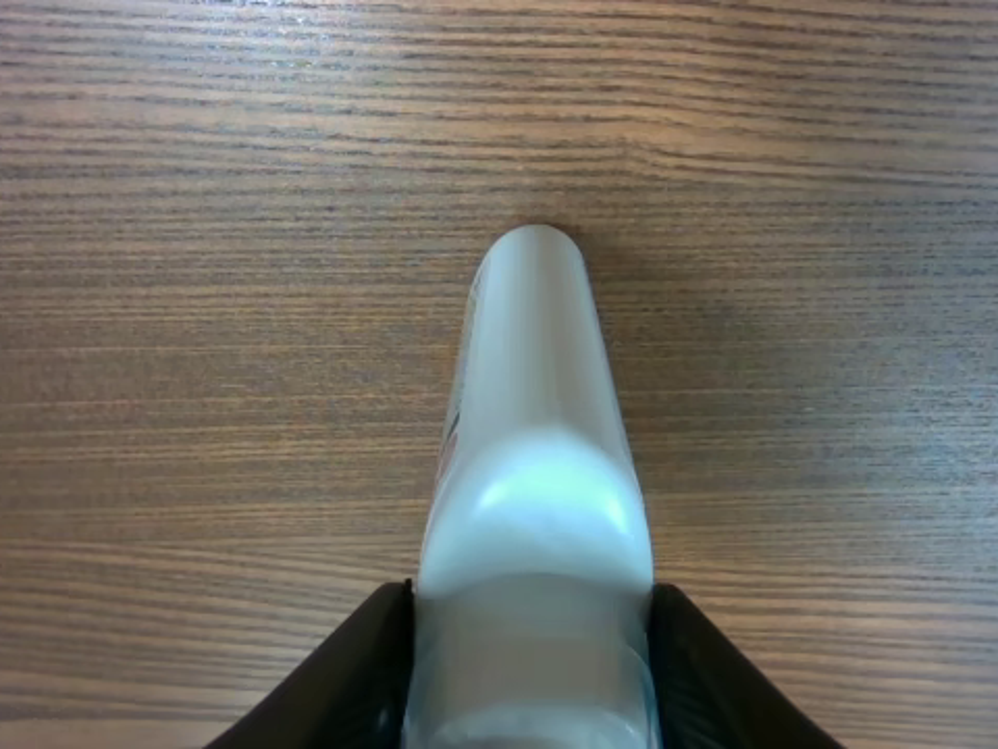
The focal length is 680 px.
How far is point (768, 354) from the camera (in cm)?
17.6
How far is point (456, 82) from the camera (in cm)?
14.5
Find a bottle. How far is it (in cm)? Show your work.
Location: (537, 562)
Opposite edges: (437, 486), (637, 486)
Span in the image = 637 - 437 = 200 px
Physical span ≈ 2.5 cm
Depth = focal length * physical span / span in the image = 680 * 2.5 / 200 = 8.5 cm
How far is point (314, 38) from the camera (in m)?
0.141
